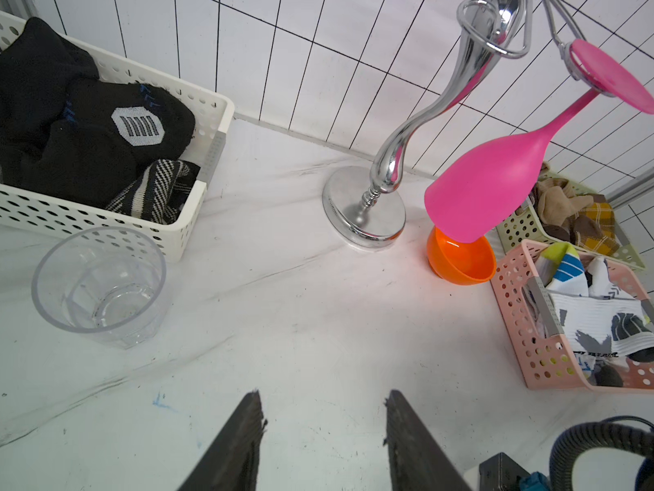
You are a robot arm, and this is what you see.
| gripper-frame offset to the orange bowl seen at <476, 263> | right 26.3 cm; down 13.6 cm; forward 32.4 cm |
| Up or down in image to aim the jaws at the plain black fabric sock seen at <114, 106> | up |
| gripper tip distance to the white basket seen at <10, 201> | 31.1 cm |
